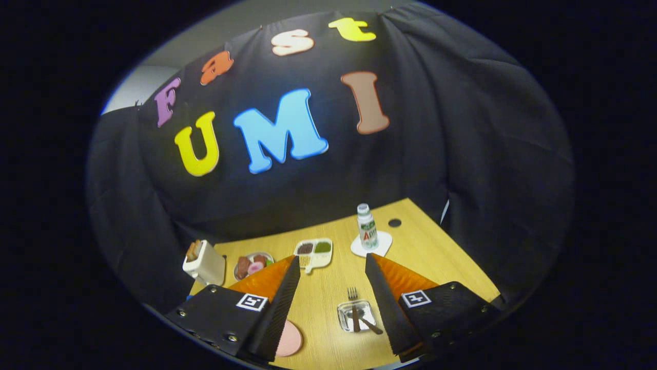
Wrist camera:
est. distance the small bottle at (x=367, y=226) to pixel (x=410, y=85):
0.743 m
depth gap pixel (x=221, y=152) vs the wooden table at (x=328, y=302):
0.228 m
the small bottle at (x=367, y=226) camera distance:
0.503 m
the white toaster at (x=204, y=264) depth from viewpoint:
0.438 m
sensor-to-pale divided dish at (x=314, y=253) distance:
0.593 m
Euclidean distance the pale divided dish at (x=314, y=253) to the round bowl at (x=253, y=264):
0.251 m
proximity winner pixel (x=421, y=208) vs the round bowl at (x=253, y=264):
the round bowl at (x=253, y=264)
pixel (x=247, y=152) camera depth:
0.628 m
